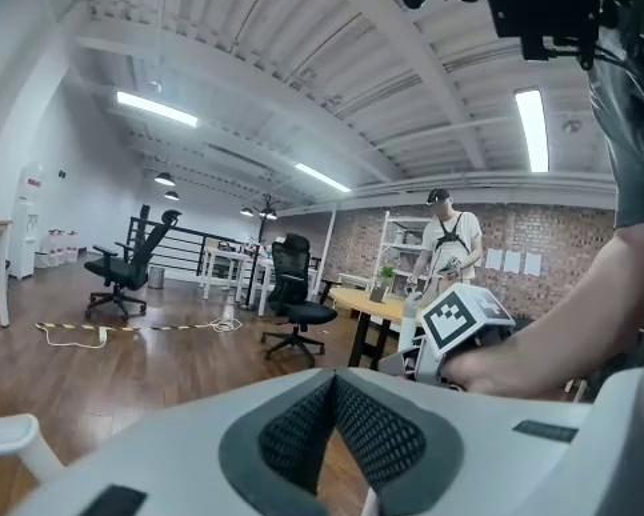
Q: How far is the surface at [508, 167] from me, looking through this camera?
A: approximately 2.57m
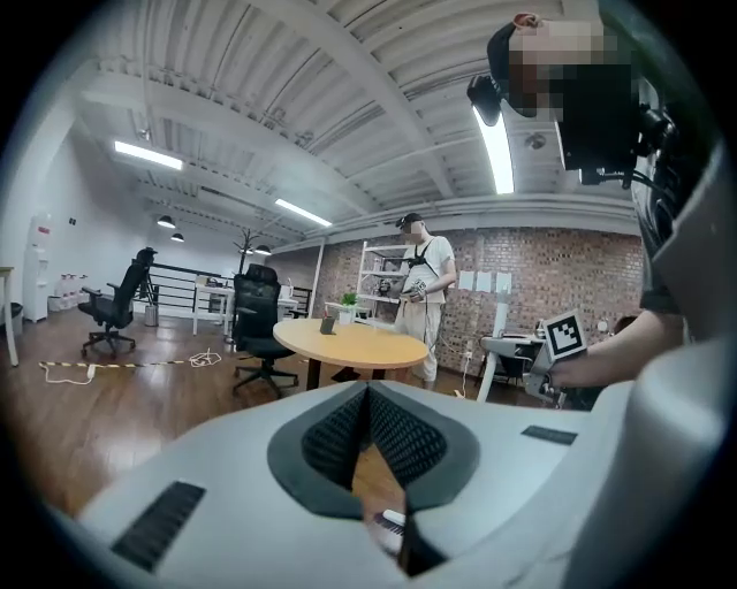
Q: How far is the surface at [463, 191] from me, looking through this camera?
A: approximately 2.85m
